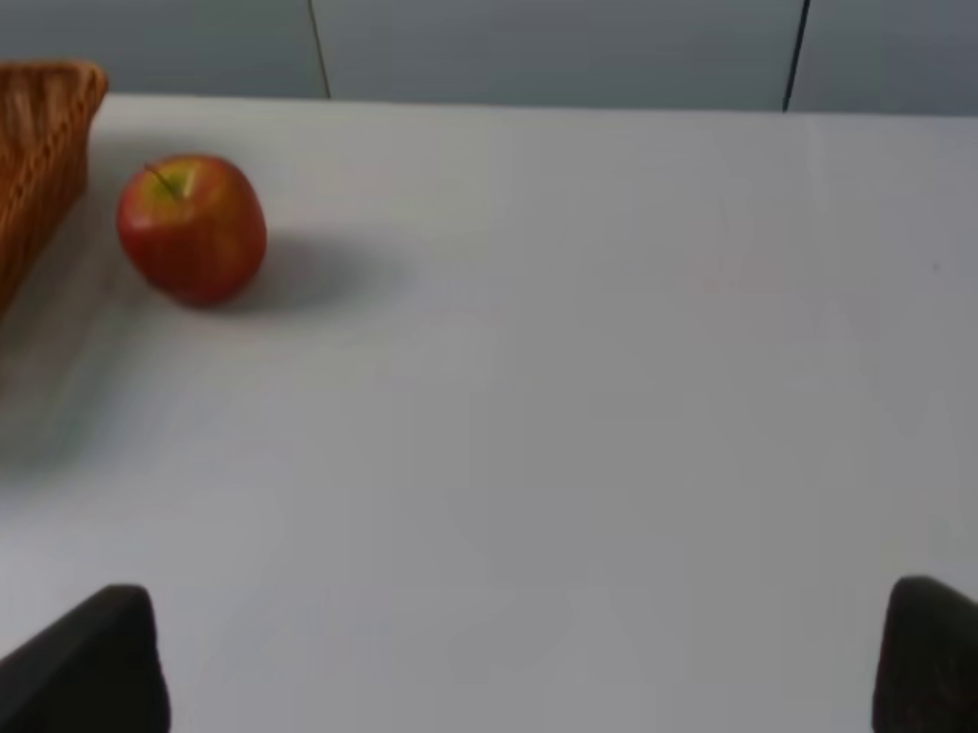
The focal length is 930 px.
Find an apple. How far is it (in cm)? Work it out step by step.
Position in the image: (191, 229)
Opposite edges: (166, 159), (219, 303)
Apparent size = √((219 - 166)² + (303 - 159)²) = 153 px
True size ≈ 8.3 cm
Depth = focal length · true size / apparent size = 930 · 8.3 / 153 = 50.5 cm
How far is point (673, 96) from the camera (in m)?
0.763
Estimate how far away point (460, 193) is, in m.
0.600
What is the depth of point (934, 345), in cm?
50.3
